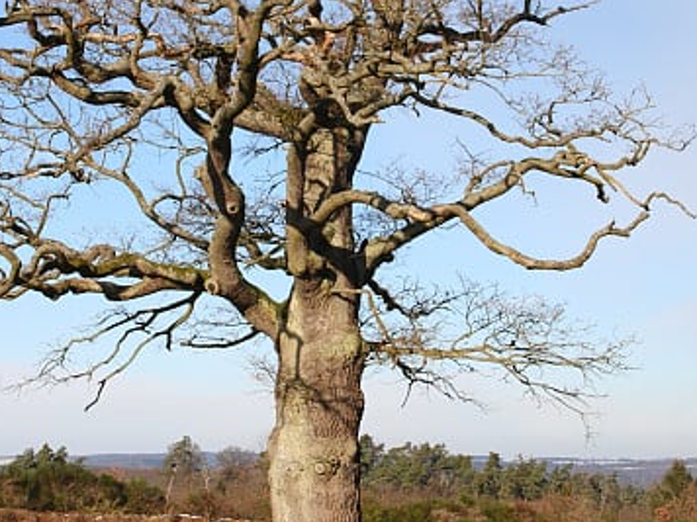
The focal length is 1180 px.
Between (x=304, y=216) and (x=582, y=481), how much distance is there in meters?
63.3

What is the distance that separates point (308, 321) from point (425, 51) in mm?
3360

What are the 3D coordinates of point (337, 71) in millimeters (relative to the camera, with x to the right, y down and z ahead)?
(-121, -2100, 12913)

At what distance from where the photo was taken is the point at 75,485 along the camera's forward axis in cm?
4441

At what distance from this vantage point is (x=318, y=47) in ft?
42.9

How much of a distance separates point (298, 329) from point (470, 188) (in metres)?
2.48

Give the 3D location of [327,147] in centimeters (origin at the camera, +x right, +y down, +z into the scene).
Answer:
(-24, -132, 1365)

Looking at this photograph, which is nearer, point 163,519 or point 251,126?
point 251,126

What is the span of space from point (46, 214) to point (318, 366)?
11.1 feet

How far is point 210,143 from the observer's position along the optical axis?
11.5m

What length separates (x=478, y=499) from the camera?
157 ft

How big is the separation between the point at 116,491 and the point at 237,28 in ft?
118

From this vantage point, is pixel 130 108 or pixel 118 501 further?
pixel 118 501

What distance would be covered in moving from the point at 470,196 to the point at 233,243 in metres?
2.69

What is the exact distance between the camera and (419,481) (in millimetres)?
76945

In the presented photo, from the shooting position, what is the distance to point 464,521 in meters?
44.5

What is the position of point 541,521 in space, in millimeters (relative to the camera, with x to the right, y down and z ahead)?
(7207, 9676, 45360)

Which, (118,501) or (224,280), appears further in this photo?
(118,501)

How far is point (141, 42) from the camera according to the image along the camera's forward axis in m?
11.9

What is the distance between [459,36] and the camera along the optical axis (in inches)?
522

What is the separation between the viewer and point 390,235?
13673 millimetres

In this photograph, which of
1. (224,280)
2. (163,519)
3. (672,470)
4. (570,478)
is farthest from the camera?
(570,478)

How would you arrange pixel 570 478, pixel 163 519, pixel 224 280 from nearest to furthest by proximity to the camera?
pixel 224 280 < pixel 163 519 < pixel 570 478
